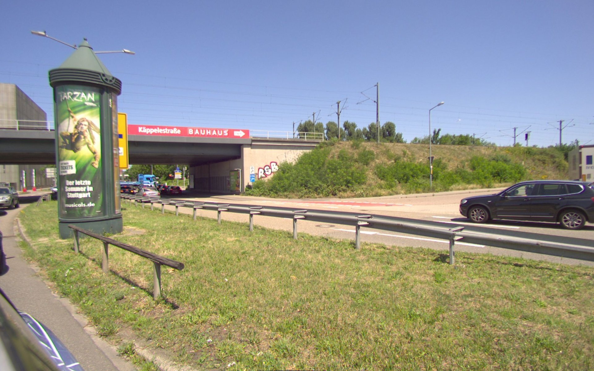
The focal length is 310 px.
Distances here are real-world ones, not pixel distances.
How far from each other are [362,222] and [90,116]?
7549mm

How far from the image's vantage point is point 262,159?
3816 cm

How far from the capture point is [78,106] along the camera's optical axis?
8.11 meters

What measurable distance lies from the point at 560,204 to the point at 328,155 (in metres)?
27.5

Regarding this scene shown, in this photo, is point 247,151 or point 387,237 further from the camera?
point 247,151

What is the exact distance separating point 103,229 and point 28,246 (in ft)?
5.15

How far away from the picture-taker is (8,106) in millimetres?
79832

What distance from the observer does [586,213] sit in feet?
33.4

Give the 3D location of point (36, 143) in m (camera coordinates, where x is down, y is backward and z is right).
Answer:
(-4.01, -31.08, -25.79)

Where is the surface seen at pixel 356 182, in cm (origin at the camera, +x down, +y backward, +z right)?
(-22, -3154, 652)

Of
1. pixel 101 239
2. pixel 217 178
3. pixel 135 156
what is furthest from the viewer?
pixel 217 178

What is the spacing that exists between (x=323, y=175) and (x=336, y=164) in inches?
84.1

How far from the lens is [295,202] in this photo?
29.3 meters

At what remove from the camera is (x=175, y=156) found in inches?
1466

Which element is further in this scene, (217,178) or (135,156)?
(217,178)

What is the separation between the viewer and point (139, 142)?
107 feet

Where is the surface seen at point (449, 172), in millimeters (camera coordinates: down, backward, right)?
(-1386, -37192, 19005)

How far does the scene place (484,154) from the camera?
49714 mm

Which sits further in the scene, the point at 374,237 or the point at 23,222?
the point at 23,222

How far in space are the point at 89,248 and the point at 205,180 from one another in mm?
46382

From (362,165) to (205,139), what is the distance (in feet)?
59.9

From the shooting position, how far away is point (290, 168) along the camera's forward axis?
117ft

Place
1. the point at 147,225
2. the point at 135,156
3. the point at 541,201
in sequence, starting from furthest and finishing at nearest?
the point at 135,156 > the point at 541,201 > the point at 147,225
